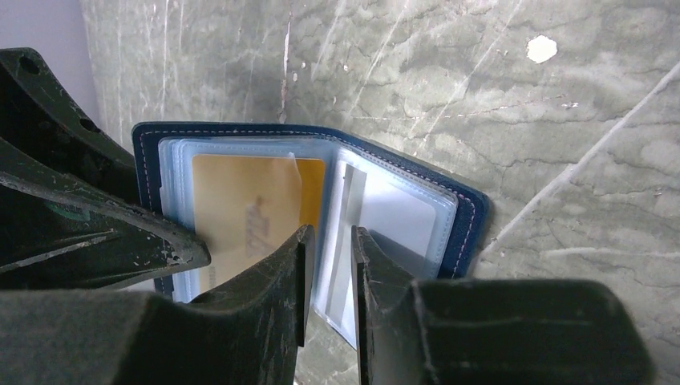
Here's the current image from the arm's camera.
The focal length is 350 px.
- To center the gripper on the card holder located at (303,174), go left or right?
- Left
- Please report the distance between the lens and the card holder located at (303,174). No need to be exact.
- Approx. 15 cm
